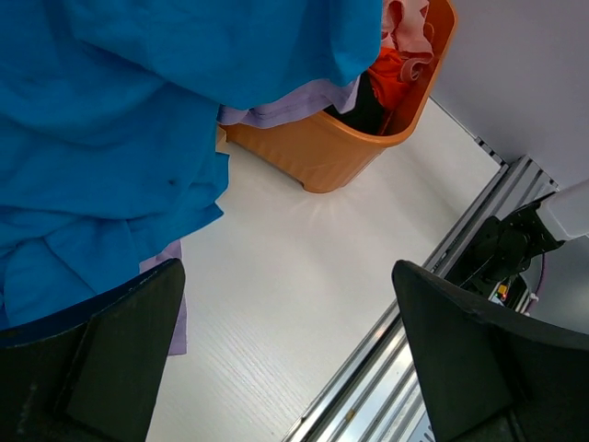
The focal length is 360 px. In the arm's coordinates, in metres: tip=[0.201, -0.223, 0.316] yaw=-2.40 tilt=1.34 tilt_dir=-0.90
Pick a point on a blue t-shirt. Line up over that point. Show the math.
Blue t-shirt: at (115, 87)
Spot straight below the gripper: (213, 354)
Offset right in the image ≈ -0.115 m
Offset up in the image ≈ 0.165 m
Image right, in the arm's axes = (cos(yaw), sin(yaw)) = (cos(-2.40), sin(-2.40)) = (-0.737, -0.675)
Image up, in the arm's axes = (-sin(yaw), cos(yaw)) = (0.675, -0.737)
Move = offset right × image right + offset up × image up = -0.115 × (-0.737, -0.675) + 0.165 × (0.675, -0.737) = (0.196, -0.044) m
Goal = tip + move = (0.201, -0.223) + (0.196, -0.044) = (0.397, -0.267) m
Length of the move = √(0.196² + (-0.044)²) = 0.201 m
Lined up before moving (within 0.02 m)? 0.201 ≥ 0.02, so no
